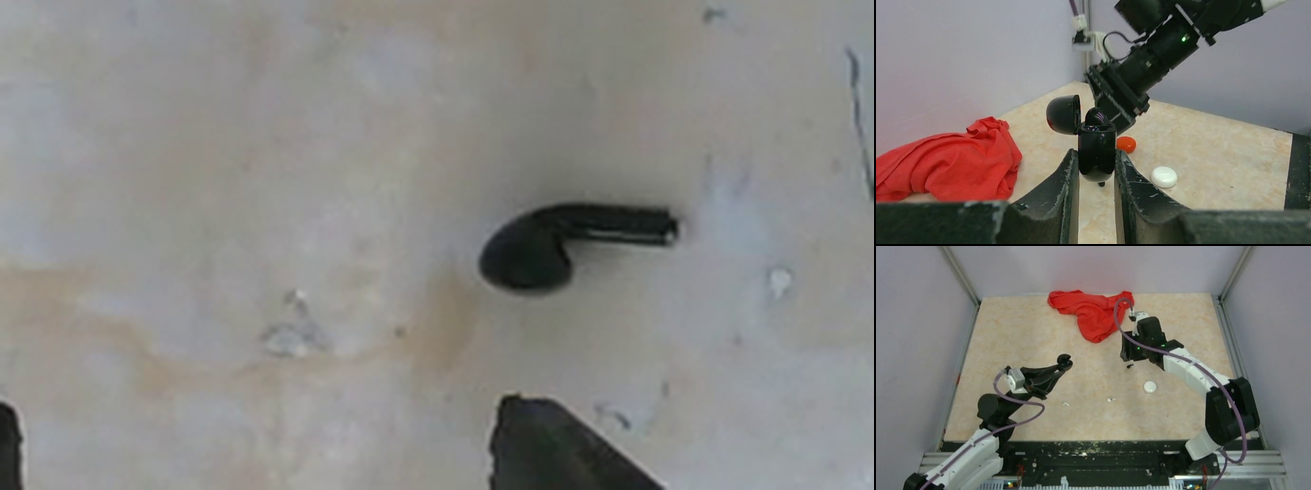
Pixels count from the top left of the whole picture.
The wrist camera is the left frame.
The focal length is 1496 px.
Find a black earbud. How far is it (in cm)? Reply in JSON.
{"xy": [563, 240], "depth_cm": 25.0}
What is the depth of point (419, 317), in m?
0.258
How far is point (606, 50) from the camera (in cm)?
24.7
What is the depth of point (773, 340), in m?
0.245
